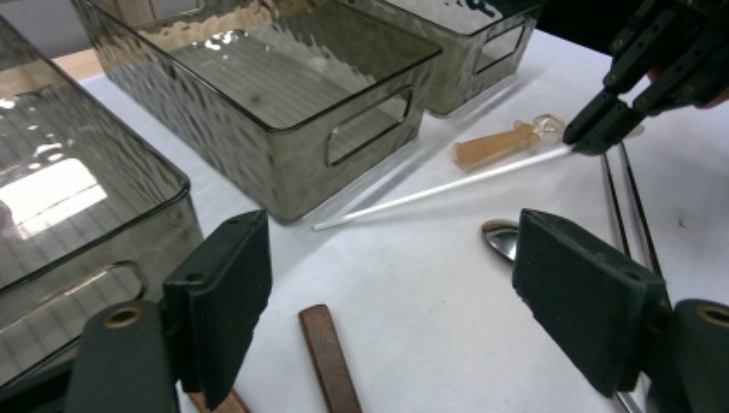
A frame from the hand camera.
How much more distant from the viewpoint is the bins located at (284, 95) than the table cover located at (430, 284)?
A) 11.5 cm
B) 18.8 cm
A
How far back from the lens is the spot at (578, 295)?
A) 12.4 cm
B) 7.6 cm
B
how far away is the bins located at (284, 95) from the table cover located at (430, 284)
A) 15.3 cm
B) 21.7 cm
B
